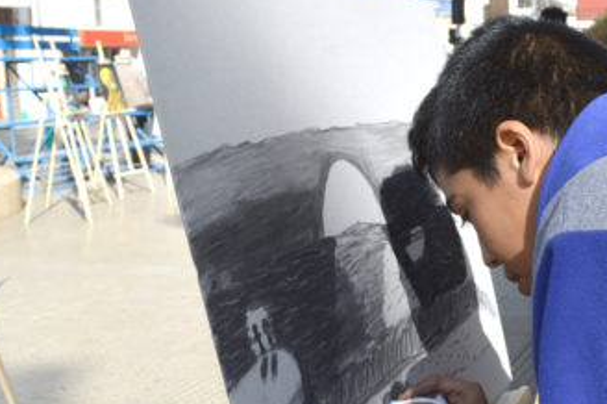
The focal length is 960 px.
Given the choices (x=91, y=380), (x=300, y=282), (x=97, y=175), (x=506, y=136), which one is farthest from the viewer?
(x=97, y=175)

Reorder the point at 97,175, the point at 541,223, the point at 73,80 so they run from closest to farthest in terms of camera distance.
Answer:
the point at 541,223, the point at 97,175, the point at 73,80

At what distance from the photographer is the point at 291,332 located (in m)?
1.52

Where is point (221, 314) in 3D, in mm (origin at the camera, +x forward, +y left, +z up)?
(1411, 118, -162)

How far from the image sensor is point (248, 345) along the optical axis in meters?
1.44

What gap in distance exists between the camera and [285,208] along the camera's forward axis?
160 cm

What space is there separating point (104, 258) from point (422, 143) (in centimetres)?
656

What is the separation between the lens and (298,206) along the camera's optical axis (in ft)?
5.34

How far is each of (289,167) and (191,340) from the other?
3.80 m

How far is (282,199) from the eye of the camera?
159 cm

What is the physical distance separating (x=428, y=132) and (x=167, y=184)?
10629mm

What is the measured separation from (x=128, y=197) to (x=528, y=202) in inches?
392

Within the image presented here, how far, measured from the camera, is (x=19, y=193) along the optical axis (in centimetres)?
981

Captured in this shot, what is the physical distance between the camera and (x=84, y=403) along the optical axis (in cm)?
443

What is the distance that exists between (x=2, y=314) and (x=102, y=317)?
24.9 inches

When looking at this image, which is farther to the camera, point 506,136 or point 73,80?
point 73,80

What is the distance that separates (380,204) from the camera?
182 centimetres

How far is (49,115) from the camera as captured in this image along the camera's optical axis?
10.9 m

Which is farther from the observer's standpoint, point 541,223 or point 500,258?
point 500,258

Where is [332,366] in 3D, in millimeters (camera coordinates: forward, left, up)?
(1585, -47, -271)

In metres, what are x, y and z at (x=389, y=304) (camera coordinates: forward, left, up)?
(1.75, -0.16, -0.19)

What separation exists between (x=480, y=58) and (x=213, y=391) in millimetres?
3550

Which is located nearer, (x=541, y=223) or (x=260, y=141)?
(x=541, y=223)
